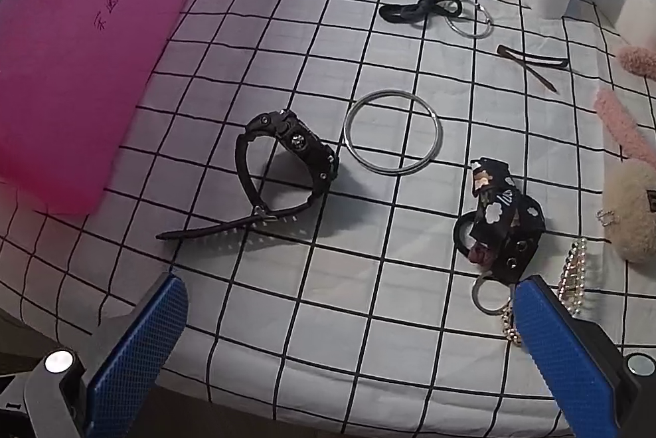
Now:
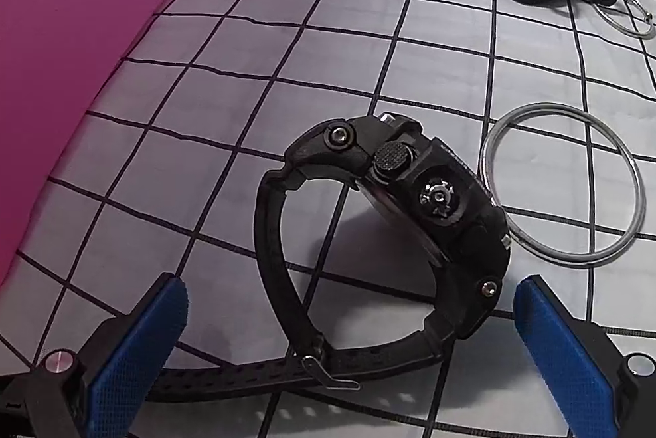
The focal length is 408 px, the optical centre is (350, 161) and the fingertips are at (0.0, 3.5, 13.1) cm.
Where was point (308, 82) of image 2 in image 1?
[259, 84]
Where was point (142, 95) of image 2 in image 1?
[168, 94]
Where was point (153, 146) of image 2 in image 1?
[179, 123]
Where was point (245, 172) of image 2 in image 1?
[229, 134]
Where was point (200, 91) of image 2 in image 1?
[201, 91]
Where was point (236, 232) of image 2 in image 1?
[227, 163]
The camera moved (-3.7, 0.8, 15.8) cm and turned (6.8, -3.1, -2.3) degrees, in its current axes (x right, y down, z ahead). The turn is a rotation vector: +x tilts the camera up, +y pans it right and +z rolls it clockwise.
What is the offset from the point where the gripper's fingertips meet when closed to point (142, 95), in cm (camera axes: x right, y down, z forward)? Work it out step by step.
Match in image 1: (168, 94)
Lens distortion: too large to triangulate
Estimated depth ≈ 17.6 cm
Right of the camera ≈ -10.0 cm
Down from the camera ≈ -3.2 cm
Offset = (right, down, depth) - fingertips = (-10.0, -3.2, 17.6) - (0.0, 3.5, 13.1) = (-10.0, -6.7, 4.5) cm
Between the fingers? no
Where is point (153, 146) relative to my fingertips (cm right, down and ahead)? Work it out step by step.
Match in image 1: (179, 123)
Lens distortion: too large to triangulate
Estimated depth ≈ 15.9 cm
Right of the camera ≈ -8.4 cm
Down from the camera ≈ -0.7 cm
Offset = (right, down, depth) - fingertips = (-8.4, -0.7, 15.9) - (0.0, 3.5, 13.1) = (-8.4, -4.2, 2.8) cm
Between the fingers? no
